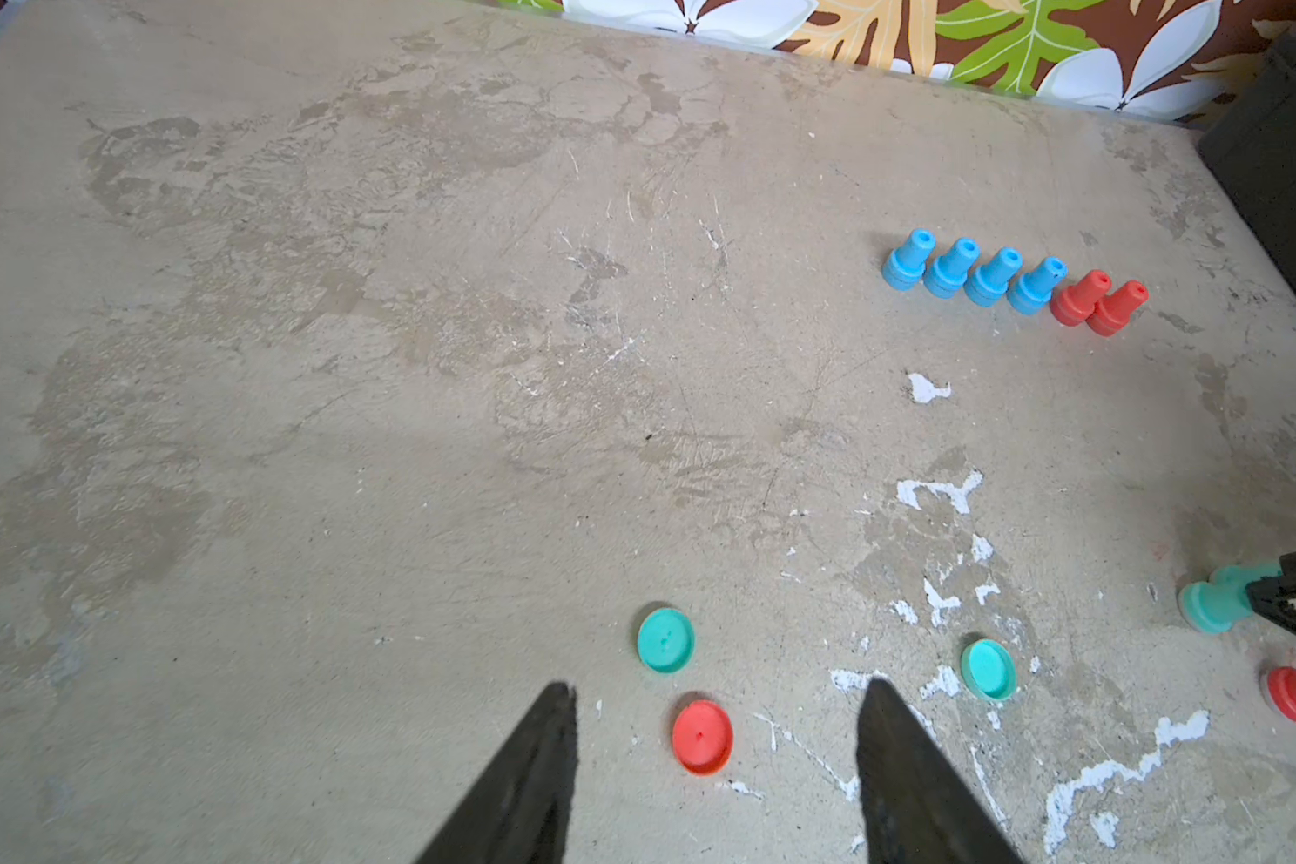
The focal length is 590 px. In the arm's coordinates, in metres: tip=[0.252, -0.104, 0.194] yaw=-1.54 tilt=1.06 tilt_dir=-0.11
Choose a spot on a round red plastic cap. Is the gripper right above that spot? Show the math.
Round red plastic cap: at (705, 724)
Where the gripper would land: (617, 763)
Error right in the image ≈ 0.036 m
Error up in the image ≈ 0.014 m
Image right, in the arm's axes = (cos(yaw), sin(yaw)) = (cos(-1.54), sin(-1.54)) = (0.031, -1.000)
Image up, in the arm's axes = (-sin(yaw), cos(yaw)) = (1.000, 0.031)
Move = error right × image right + error up × image up = 0.036 × (0.031, -1.000) + 0.014 × (1.000, 0.031) = (0.015, -0.036) m
Target = tip + move = (0.252, -0.104) + (0.015, -0.036) = (0.267, -0.140) m
Length of the move = √(0.015² + (-0.036)²) = 0.039 m
Lined up (within 0.02 m)? 0.039 ≥ 0.02, so no
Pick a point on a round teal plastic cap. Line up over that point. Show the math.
Round teal plastic cap: at (664, 633)
Where the gripper would land: (617, 763)
Error right in the image ≈ 0.017 m
Error up in the image ≈ 0.049 m
Image right, in the arm's axes = (cos(yaw), sin(yaw)) = (cos(-1.54), sin(-1.54)) = (0.031, -1.000)
Image up, in the arm's axes = (-sin(yaw), cos(yaw)) = (1.000, 0.031)
Move = error right × image right + error up × image up = 0.017 × (0.031, -1.000) + 0.049 × (1.000, 0.031) = (0.050, -0.015) m
Target = tip + move = (0.252, -0.104) + (0.050, -0.015) = (0.302, -0.119) m
Length of the move = √(0.050² + (-0.015)²) = 0.052 m
Lined up before the move (within 0.02 m)? 0.052 ≥ 0.02, so no
